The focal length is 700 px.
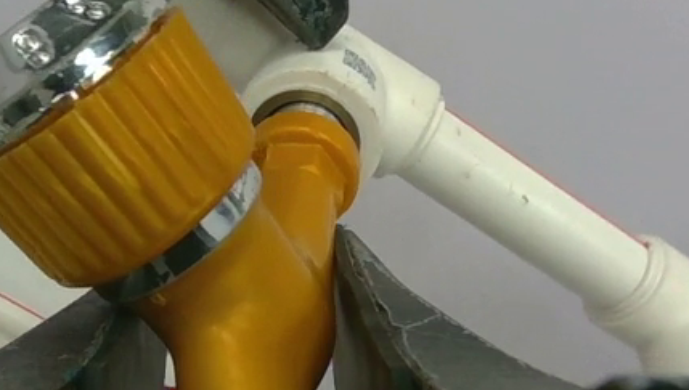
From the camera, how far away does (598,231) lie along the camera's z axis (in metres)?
0.221

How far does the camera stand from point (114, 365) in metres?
0.081

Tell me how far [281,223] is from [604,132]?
0.446 metres

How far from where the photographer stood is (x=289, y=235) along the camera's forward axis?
0.118 m

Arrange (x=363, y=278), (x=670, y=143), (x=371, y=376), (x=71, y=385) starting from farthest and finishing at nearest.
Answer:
(x=670, y=143) → (x=363, y=278) → (x=371, y=376) → (x=71, y=385)

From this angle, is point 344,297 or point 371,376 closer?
point 371,376

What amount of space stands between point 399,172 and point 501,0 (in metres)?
0.353

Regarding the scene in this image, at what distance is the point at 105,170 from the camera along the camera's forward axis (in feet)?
0.259

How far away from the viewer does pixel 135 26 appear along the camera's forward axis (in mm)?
79

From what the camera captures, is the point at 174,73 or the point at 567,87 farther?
the point at 567,87

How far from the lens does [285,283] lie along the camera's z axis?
10.1cm

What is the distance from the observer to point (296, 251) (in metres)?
0.111

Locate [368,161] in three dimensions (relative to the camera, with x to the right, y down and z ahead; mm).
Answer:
(6, -9, 181)

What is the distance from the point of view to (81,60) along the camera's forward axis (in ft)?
0.247

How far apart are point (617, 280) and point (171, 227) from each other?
0.173m

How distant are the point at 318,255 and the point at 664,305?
0.144m

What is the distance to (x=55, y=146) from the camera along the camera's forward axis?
0.076 metres

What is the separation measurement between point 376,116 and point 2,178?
0.367 ft

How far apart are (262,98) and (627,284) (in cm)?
12.9

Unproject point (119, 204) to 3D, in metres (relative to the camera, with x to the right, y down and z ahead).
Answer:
(-0.027, 0.001, 0.081)

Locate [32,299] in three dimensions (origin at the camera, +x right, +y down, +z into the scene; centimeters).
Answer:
(-25.6, 8.6, 54.6)

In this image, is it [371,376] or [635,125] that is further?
[635,125]

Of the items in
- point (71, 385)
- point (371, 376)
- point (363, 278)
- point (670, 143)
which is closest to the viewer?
point (71, 385)
